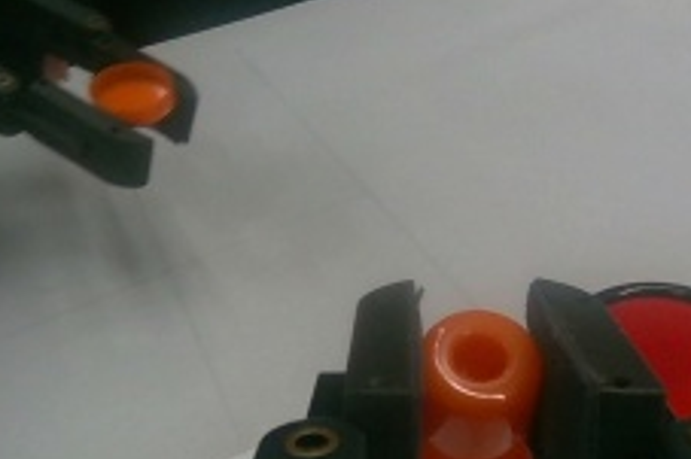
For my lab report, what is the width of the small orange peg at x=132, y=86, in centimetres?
2.6 centimeters.
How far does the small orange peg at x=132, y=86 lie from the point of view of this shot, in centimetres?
21.9 centimeters.
